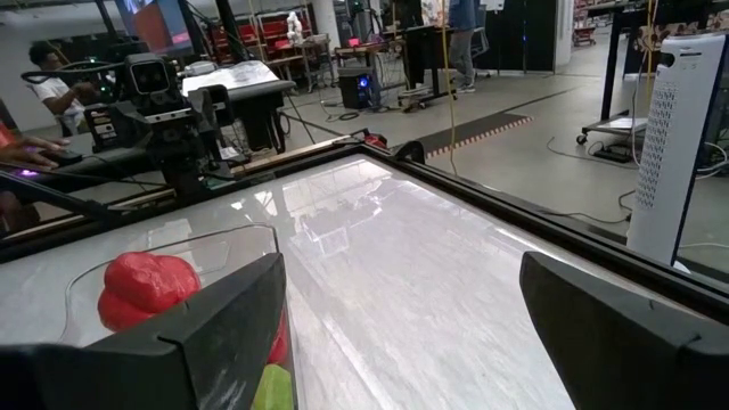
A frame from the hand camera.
Q: Can you tell how far the spot at pixel (237, 243) is from the camera?
a) 0.94 m
b) 0.34 m
c) 0.57 m
A: c)
Q: What depth does the camera see the spot at pixel (351, 109) at?
a) 2.52 m
b) 11.97 m
c) 5.49 m
d) 26.09 m
A: c)
Q: Give the 3D distance separating the spot at pixel (351, 109) and the spot at pixel (522, 106).
a) 2.34 m
b) 3.91 m
c) 6.51 m
A: a)
Q: depth from camera for the spot at pixel (289, 164)
a) 0.41 m
b) 1.77 m
c) 3.69 m
d) 0.85 m
A: d)
